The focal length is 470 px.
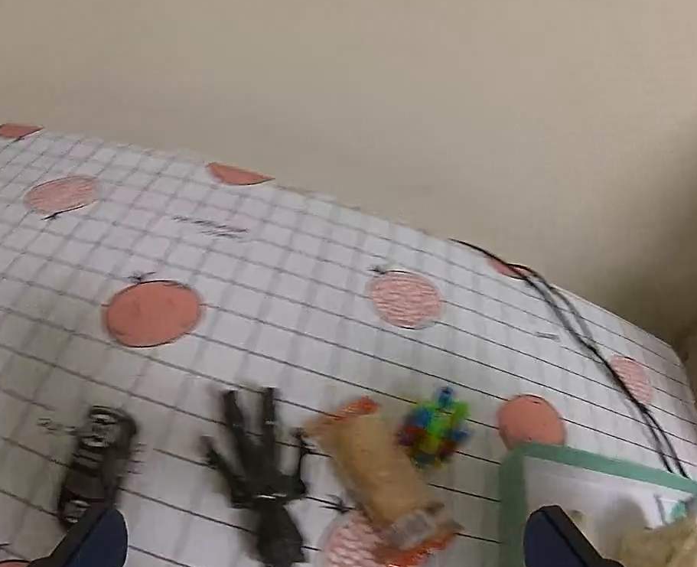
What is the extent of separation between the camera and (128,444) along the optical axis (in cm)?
21.5

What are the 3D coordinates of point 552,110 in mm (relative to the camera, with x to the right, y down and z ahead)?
(210, -189, 439)

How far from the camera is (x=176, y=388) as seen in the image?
0.869ft

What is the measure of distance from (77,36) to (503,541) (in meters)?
0.651

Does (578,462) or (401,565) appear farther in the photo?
(578,462)

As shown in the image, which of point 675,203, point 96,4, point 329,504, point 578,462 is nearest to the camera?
point 329,504

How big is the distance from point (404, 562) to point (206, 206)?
0.326 metres

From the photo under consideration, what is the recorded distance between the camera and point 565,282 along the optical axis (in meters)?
0.560

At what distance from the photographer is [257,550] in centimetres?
20.8

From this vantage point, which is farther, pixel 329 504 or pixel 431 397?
pixel 431 397

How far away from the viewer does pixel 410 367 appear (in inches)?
13.07

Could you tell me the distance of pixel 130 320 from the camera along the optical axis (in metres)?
0.292

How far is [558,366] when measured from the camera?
0.387 meters

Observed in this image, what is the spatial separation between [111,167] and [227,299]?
0.214 m

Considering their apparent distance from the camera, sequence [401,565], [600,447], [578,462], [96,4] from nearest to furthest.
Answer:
[401,565], [578,462], [600,447], [96,4]

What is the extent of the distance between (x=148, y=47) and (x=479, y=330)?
1.507 feet

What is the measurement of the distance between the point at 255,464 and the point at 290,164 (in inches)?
15.10

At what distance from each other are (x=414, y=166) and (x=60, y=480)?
0.447 m

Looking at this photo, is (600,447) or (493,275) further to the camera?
(493,275)

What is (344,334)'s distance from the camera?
33.7cm

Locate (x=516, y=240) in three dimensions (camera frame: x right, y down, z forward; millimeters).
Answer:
(200, -57, 541)

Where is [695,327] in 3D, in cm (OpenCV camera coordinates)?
(50.4, 3.5, 54.6)

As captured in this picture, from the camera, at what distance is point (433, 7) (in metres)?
0.399
